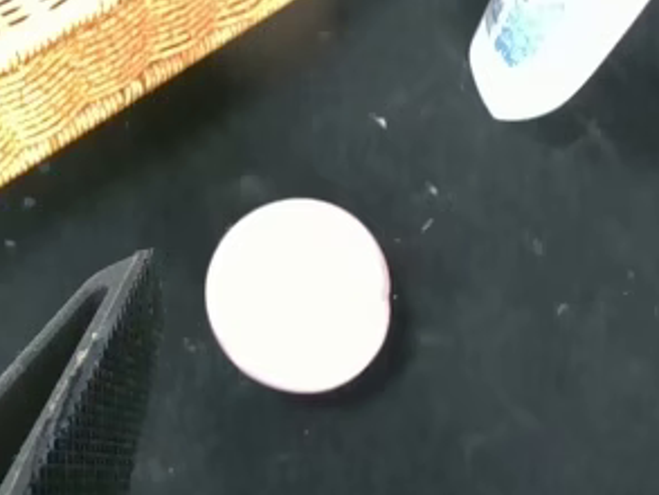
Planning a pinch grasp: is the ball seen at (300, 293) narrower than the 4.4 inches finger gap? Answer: yes
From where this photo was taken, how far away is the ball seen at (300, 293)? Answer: approx. 9.8 inches
